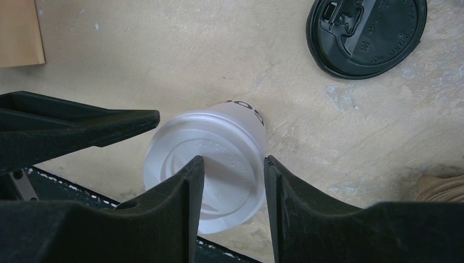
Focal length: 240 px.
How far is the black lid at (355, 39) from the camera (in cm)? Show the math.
True span ≈ 8.7 cm
Edges: (307, 39), (419, 39)
Apparent span = 419 - 307 = 112 px
Distance = focal length · true span / apparent span = 240 · 8.7 / 112 = 18.6 cm
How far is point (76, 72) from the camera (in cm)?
28.4
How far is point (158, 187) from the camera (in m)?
0.093
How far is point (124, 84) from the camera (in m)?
0.277
